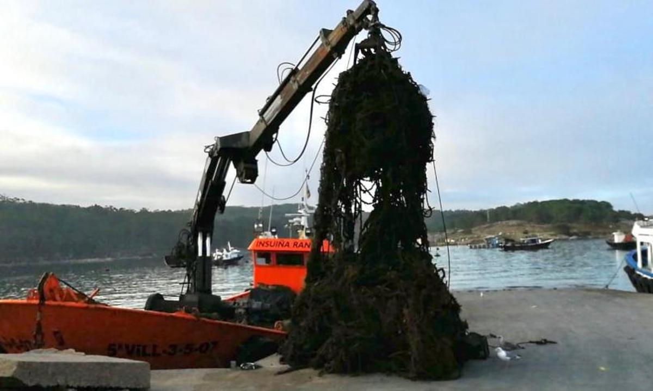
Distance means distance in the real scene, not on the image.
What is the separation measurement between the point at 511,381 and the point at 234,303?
7.44 metres

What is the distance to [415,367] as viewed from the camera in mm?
6762

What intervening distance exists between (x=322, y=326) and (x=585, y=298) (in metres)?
11.8

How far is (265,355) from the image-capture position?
9969 mm

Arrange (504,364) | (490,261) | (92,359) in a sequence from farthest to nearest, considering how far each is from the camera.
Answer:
(490,261) > (504,364) > (92,359)

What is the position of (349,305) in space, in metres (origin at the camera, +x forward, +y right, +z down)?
(7.44, 0.27, 1.33)

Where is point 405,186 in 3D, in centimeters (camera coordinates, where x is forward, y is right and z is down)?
(799, 103, -11)

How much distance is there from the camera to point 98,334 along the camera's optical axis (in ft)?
31.0

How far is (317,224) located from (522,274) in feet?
160

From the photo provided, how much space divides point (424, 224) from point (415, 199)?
389 millimetres

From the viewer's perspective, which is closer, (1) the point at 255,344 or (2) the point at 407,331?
(2) the point at 407,331

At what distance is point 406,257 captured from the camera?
7758mm

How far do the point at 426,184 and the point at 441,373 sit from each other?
8.75 ft

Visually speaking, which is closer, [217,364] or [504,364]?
[504,364]

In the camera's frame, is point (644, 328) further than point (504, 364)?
Yes

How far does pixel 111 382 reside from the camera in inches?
241

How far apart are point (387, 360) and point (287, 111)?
569 centimetres

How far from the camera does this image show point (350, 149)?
26.5 ft

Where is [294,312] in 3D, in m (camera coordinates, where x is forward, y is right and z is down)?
(8.03, -0.42, 1.54)

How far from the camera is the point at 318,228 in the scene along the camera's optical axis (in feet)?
27.8

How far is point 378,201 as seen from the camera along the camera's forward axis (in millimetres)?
8078

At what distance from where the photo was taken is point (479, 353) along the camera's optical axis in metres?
7.96

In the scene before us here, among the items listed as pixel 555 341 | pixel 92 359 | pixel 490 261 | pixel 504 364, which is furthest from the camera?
pixel 490 261
